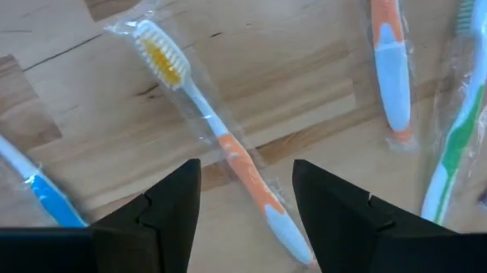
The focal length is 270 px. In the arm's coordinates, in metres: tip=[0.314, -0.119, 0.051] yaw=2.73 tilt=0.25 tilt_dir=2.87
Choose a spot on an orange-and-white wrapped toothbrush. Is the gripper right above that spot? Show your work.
Orange-and-white wrapped toothbrush: at (219, 139)
Spot straight below the gripper: (217, 132)
Gap right in the picture: about 0.001 m
Gap up in the picture: about -0.005 m
Picture right, in the arm's axes = (cos(yaw), sin(yaw)) = (cos(2.73), sin(2.73)) = (-0.916, 0.400)
Picture up, in the arm's axes = (-sin(yaw), cos(yaw)) = (-0.400, -0.916)
Move = gap right * picture right + gap up * picture up = 0.001 * (-0.916, 0.400) + (-0.005) * (-0.400, -0.916) = (0.001, 0.005) m
New position = tip + move = (0.314, -0.119) + (0.001, 0.005) = (0.315, -0.114) m
Distance to move = sqrt(0.001^2 + 0.005^2) = 0.005 m
Lined up (within 0.02 m)? 0.005 < 0.02, so yes
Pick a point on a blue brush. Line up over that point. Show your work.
Blue brush: at (27, 177)
Spot straight below the gripper: (217, 132)
Gap right in the picture: about -0.103 m
Gap up in the picture: about -0.018 m
Picture right, in the arm's axes = (cos(yaw), sin(yaw)) = (cos(2.73), sin(2.73)) = (-0.916, 0.400)
Picture up, in the arm's axes = (-sin(yaw), cos(yaw)) = (-0.400, -0.916)
Move = gap right * picture right + gap up * picture up = -0.103 * (-0.916, 0.400) + (-0.018) * (-0.400, -0.916) = (0.102, -0.025) m
New position = tip + move = (0.314, -0.119) + (0.102, -0.025) = (0.416, -0.144) m
Distance to move = sqrt(0.102^2 + (-0.025)^2) = 0.105 m
Lined up before the move (within 0.02 m)? 0.105 >= 0.02, so no
